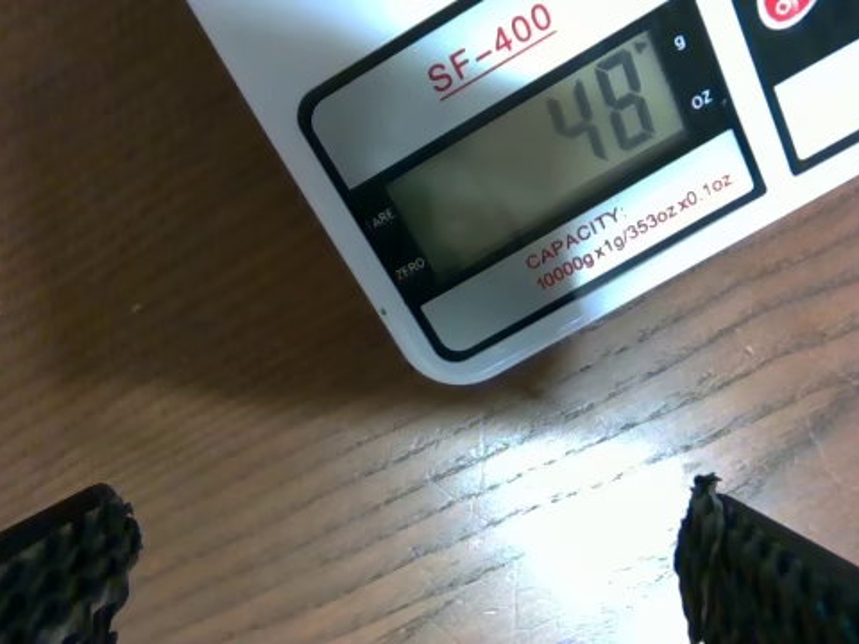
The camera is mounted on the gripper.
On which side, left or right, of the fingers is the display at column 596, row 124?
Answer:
right
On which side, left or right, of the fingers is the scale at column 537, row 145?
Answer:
right
